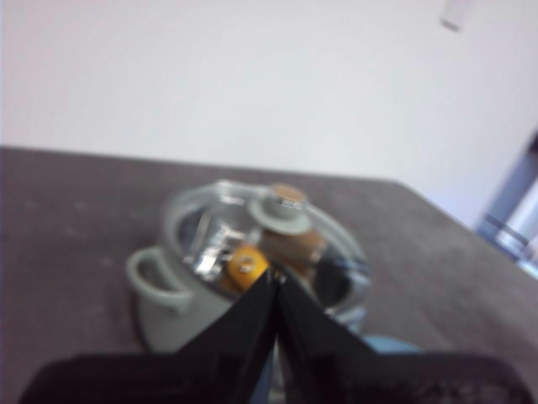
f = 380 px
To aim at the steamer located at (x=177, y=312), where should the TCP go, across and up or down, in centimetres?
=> left: 8.6 / down: 13.8
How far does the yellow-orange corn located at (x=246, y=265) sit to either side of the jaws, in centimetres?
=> left: 2.8
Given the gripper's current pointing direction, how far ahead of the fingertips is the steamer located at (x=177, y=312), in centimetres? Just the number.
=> 16.9
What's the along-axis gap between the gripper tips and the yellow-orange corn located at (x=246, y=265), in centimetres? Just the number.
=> 20.7
